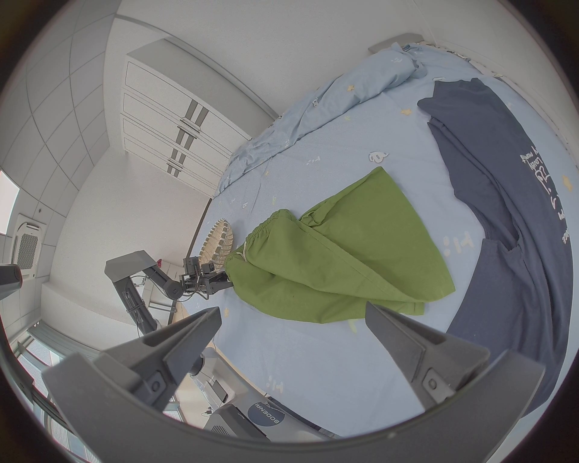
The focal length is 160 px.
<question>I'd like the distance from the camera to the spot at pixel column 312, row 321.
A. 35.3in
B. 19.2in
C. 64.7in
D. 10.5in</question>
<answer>D.</answer>
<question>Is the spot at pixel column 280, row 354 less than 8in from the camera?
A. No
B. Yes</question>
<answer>A.</answer>
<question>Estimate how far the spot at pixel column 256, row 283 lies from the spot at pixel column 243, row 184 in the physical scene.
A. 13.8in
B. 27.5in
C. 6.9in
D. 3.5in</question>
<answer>B.</answer>
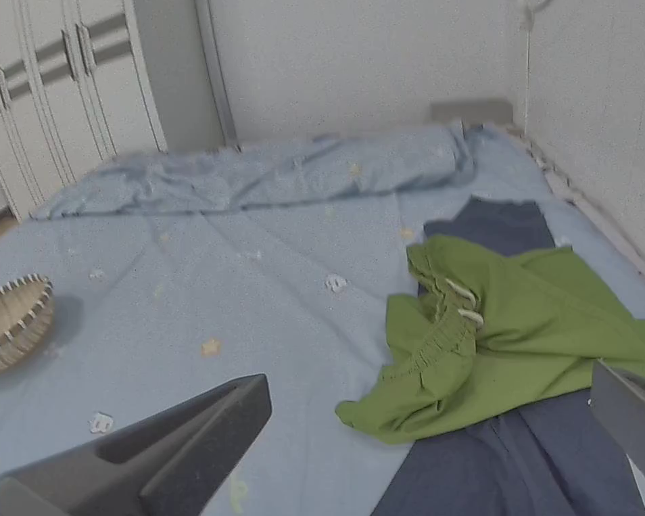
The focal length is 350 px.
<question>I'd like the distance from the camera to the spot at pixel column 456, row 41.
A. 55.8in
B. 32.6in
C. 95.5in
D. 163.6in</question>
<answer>A.</answer>
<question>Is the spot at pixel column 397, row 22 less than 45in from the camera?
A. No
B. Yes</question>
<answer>A.</answer>
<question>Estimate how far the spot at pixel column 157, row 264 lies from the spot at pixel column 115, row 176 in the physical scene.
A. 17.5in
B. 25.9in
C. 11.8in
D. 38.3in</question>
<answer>B.</answer>
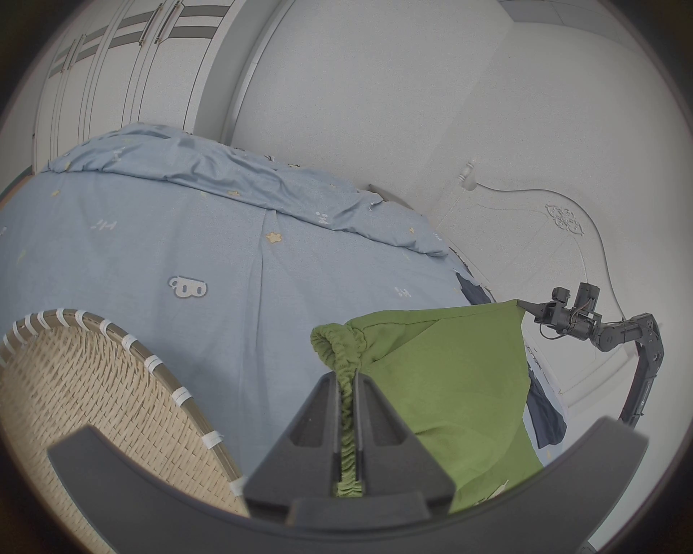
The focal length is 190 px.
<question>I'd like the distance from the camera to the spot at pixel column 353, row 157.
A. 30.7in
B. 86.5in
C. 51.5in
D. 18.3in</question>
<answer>C.</answer>
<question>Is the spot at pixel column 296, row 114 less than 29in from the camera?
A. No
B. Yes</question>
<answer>A.</answer>
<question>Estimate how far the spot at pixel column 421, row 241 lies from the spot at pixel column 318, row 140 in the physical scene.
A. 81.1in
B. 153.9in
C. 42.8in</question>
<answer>C.</answer>
